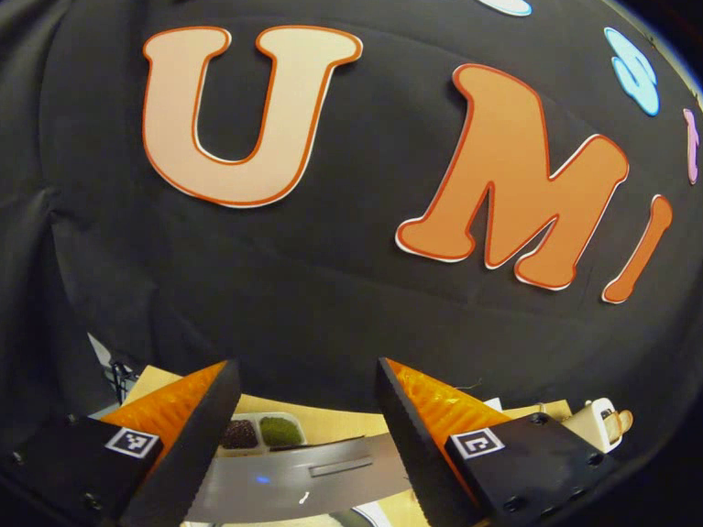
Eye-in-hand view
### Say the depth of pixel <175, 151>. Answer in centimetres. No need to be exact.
It's about 32 cm away.

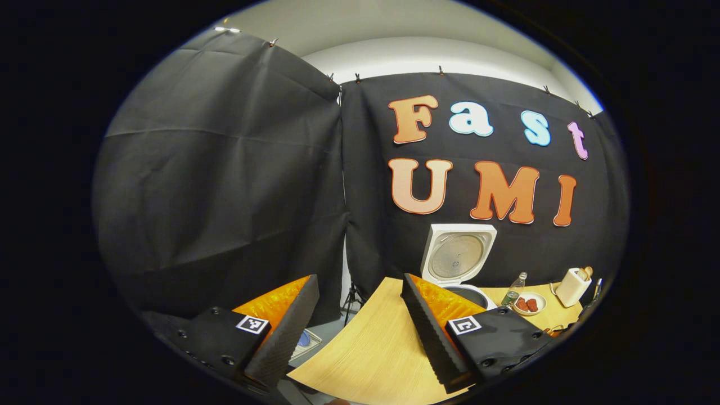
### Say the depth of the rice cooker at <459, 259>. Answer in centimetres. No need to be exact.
It's about 48 cm away.

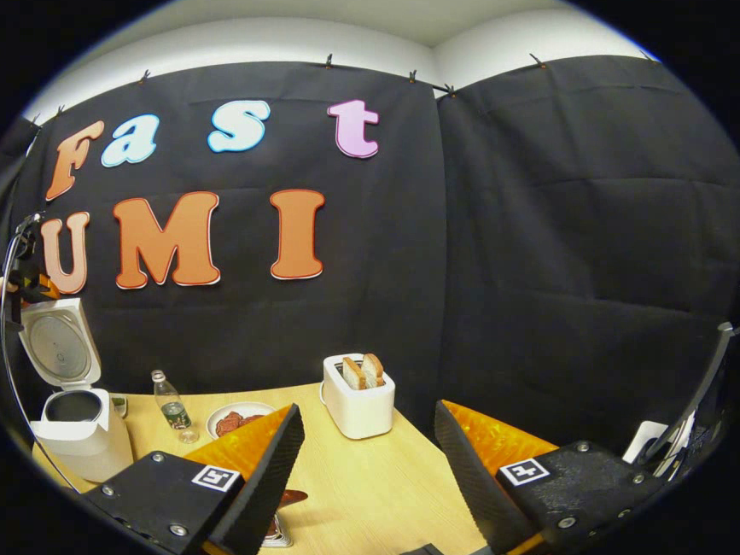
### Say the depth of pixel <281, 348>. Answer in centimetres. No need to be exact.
It's about 80 cm away.

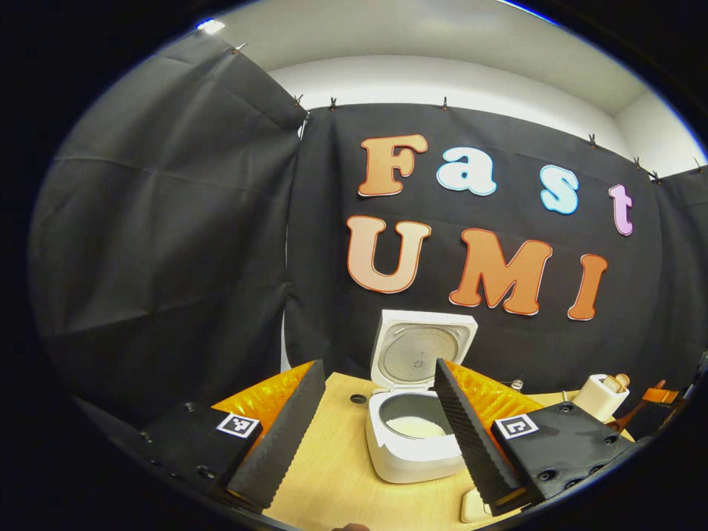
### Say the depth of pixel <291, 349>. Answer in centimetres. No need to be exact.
It's about 104 cm away.

